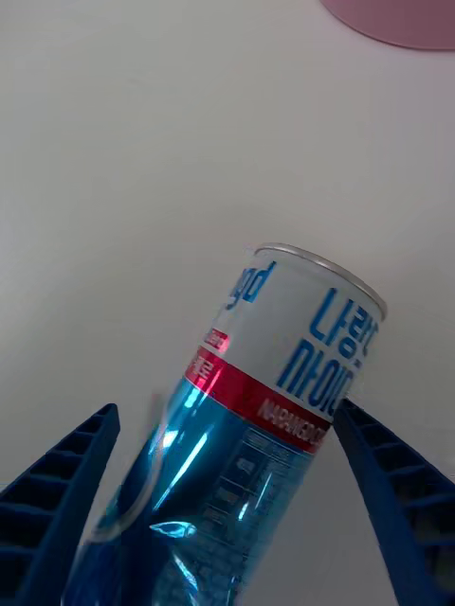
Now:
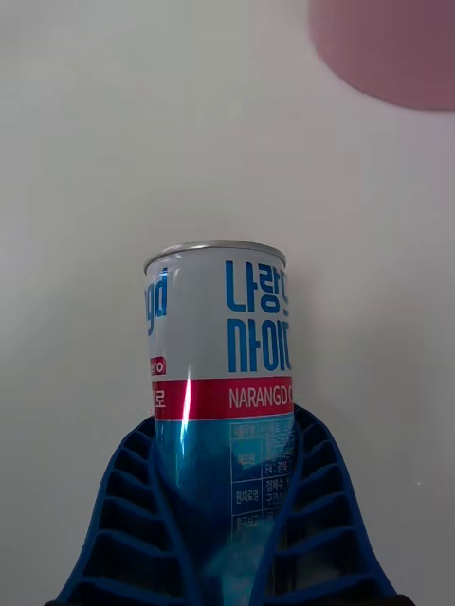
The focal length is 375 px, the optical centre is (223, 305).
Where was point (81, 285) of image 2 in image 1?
[89, 274]
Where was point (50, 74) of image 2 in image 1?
[38, 57]
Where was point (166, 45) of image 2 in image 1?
[155, 14]
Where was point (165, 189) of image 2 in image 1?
[167, 167]
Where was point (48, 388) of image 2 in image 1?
[65, 382]
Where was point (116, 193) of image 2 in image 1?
[116, 176]
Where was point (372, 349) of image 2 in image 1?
[398, 318]
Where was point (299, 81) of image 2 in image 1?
[300, 38]
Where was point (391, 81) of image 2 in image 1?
[403, 25]
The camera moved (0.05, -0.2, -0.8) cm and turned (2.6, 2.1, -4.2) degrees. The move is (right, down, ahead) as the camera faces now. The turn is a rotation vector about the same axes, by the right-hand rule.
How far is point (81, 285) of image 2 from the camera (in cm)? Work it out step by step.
Match in image 1: (89, 274)
Lens distortion: small
Without the rotation = (89, 274) rotated by (-2.6, -2.1, 4.2) degrees = (76, 280)
Shift in x = 76 - 81 = -5 px, too small to triangulate
Estimated depth ≈ 19.4 cm
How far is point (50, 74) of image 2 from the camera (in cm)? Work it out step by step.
Match in image 1: (38, 57)
Lens distortion: too large to triangulate
Estimated depth ≈ 24.5 cm
